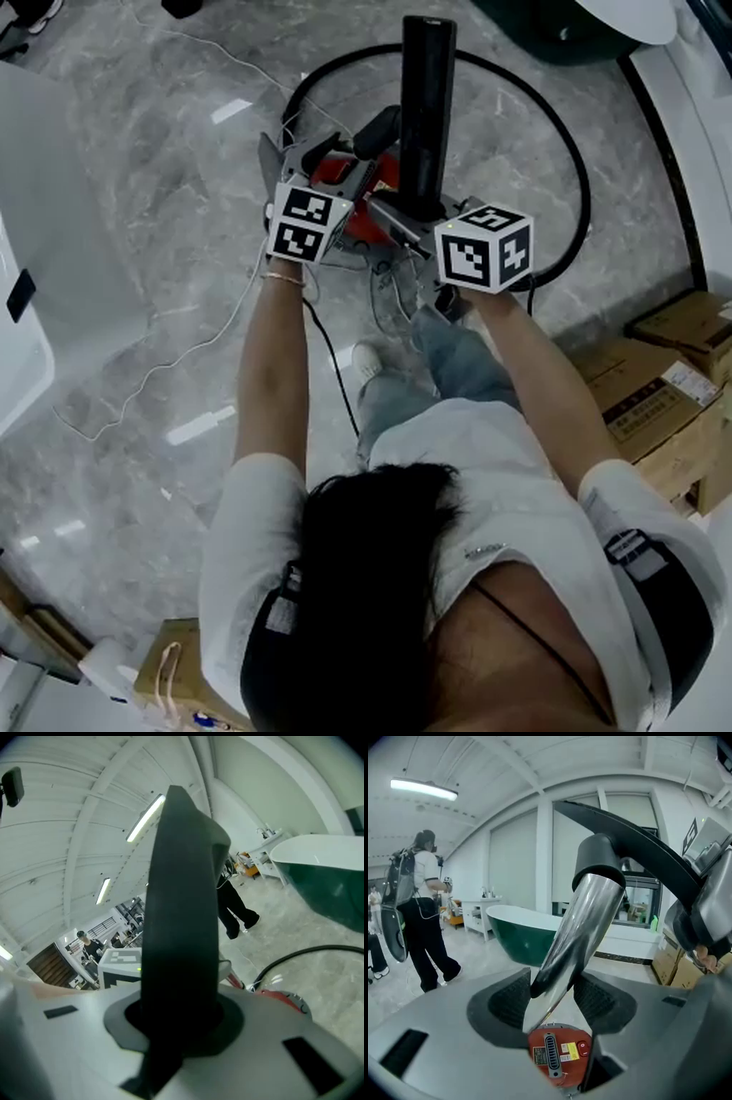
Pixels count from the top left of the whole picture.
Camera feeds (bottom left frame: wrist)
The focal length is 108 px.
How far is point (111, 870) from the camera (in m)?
2.79
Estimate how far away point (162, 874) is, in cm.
8.0
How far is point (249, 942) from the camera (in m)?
1.13
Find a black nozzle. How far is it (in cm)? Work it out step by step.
Location: (180, 915)
Opposite edges: (145, 913), (217, 919)
Apparent span = √((217 - 145)² + (919 - 913)²) = 72 px
True span ≈ 5.4 cm
Distance from the camera = focal length × true span / apparent span = 108 × 5.4 / 72 = 8.1 cm
